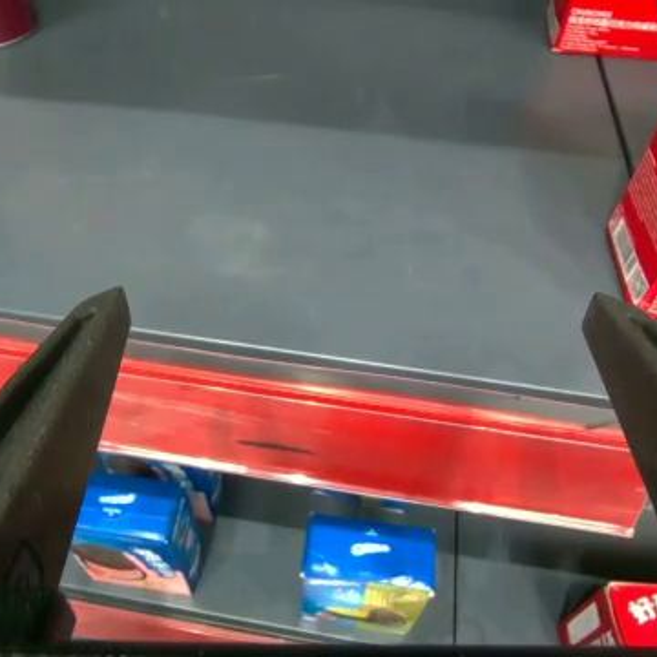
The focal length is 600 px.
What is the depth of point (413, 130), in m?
0.278
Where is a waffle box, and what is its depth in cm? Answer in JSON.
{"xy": [371, 559], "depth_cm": 41.9}
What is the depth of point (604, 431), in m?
0.182
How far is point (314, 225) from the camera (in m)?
0.235
